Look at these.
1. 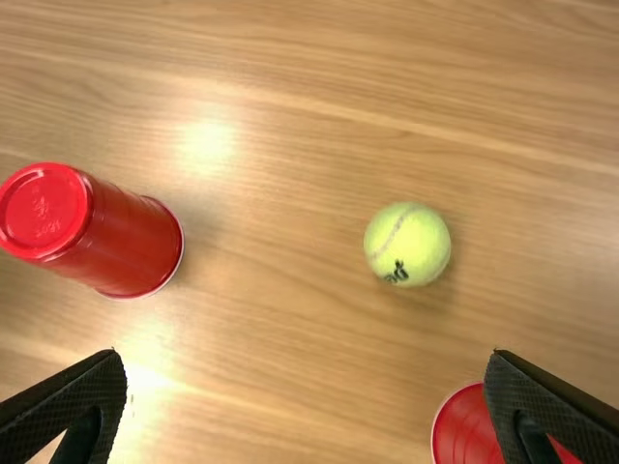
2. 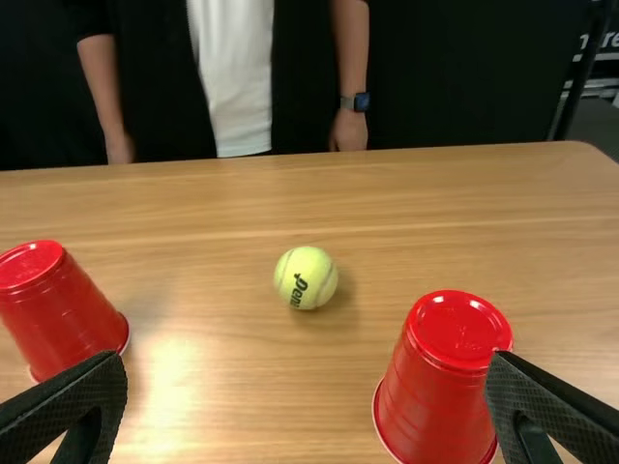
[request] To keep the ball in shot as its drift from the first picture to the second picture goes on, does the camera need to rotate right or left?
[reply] Left.
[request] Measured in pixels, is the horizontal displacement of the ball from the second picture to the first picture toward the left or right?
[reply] Right.
